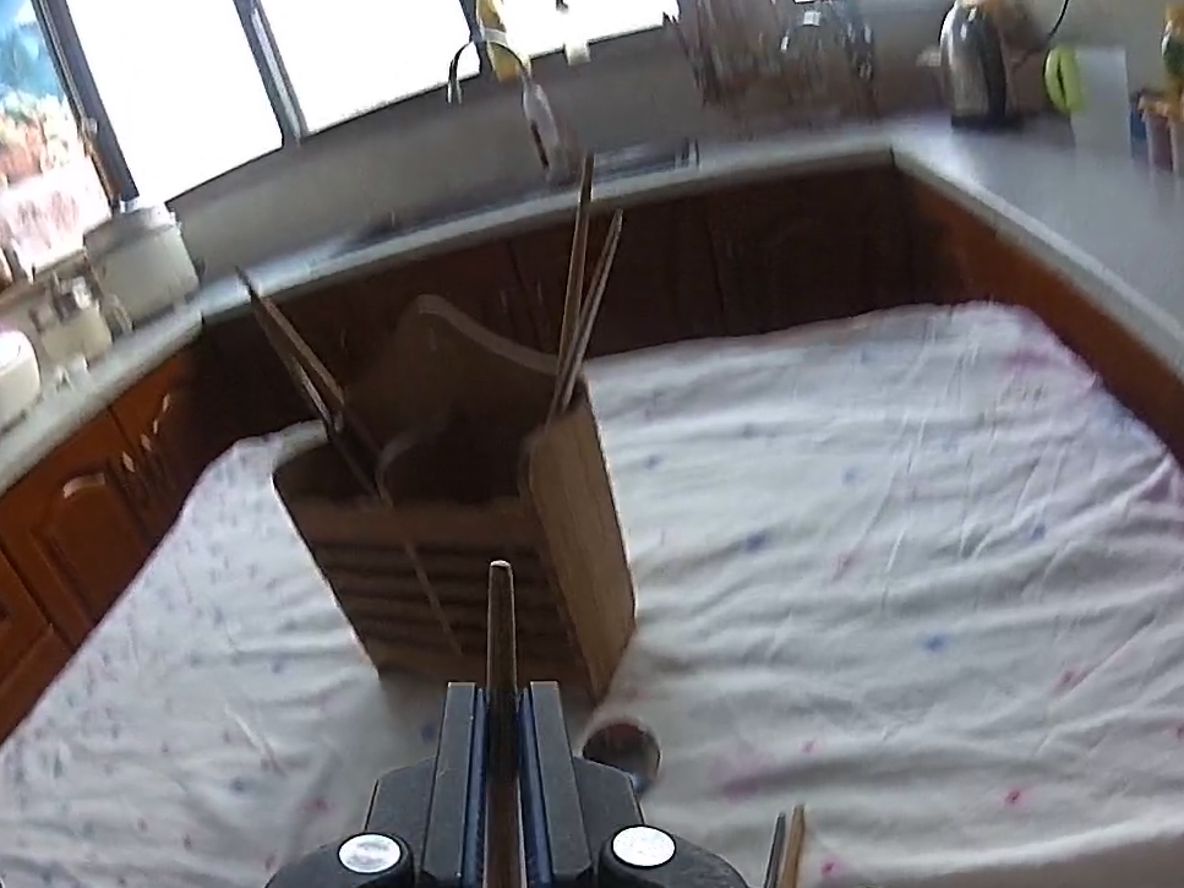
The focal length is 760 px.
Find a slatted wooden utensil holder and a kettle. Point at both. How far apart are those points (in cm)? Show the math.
Slatted wooden utensil holder: at (479, 478), depth ≈ 35.8 cm
Kettle: at (969, 41), depth ≈ 91.5 cm
Gap across the image ≈ 114.0 cm
Depth gap = 91.5 - 35.8 = 55.7 cm
Distance = √(gap across the image² + depth gap²) = √(114.0² + 55.7²) = 126.9 cm
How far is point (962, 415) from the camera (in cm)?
44.2
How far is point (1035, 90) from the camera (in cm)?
102.4
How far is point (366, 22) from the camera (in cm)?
176.7
